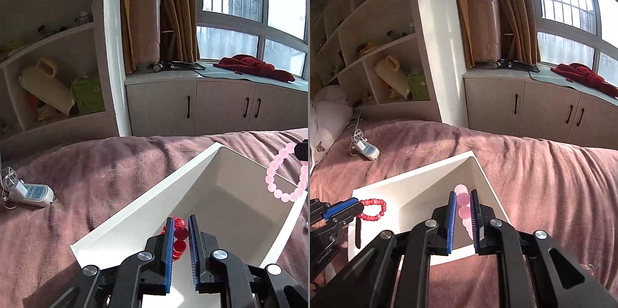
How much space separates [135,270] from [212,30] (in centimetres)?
162.5

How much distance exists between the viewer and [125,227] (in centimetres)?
21.4

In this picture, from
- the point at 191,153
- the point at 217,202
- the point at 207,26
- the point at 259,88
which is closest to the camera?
the point at 217,202

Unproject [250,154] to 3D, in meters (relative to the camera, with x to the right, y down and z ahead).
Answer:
(0.247, -0.004, 0.408)

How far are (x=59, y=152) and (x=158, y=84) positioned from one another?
0.572m

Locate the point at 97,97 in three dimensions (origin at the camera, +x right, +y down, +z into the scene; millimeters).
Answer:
(-182, -180, 523)

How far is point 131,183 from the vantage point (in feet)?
1.212

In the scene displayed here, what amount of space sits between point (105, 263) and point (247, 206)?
274 millimetres

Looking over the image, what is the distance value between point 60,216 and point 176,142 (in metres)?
0.347

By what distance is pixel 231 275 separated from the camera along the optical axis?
0.173 feet

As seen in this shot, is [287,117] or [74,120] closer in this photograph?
[74,120]

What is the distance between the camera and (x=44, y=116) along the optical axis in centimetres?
58.4

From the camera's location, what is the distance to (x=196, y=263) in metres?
0.067

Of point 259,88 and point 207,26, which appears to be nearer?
point 259,88

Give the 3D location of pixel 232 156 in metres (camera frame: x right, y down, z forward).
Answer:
(0.137, 0.002, 0.287)

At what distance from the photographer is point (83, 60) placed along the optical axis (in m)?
0.479

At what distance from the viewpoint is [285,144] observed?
1.390ft

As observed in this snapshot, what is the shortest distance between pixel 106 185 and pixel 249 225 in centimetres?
30.3

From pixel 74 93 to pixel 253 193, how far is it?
22.27 inches

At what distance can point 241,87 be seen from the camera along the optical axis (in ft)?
2.772

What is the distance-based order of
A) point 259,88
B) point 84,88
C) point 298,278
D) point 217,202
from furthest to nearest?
point 259,88 → point 84,88 → point 217,202 → point 298,278

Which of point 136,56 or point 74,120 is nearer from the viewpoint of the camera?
point 74,120

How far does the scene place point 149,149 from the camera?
0.463m
